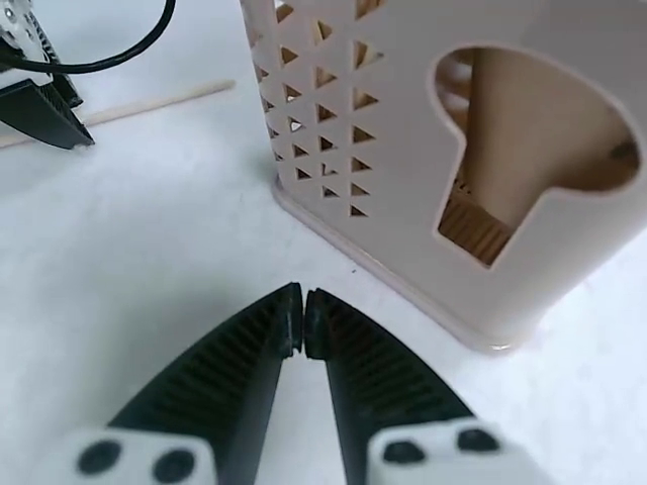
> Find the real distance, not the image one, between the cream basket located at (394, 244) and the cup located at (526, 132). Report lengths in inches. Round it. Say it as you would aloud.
three inches
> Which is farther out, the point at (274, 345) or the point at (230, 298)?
the point at (230, 298)
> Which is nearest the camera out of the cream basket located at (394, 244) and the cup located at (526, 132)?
the cup
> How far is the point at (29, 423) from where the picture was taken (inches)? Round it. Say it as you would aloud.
seven inches
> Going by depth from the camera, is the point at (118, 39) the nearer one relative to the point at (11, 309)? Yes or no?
no
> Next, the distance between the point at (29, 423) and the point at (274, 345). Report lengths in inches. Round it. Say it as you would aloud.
six inches
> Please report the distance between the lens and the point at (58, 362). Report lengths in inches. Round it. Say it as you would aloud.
eight inches
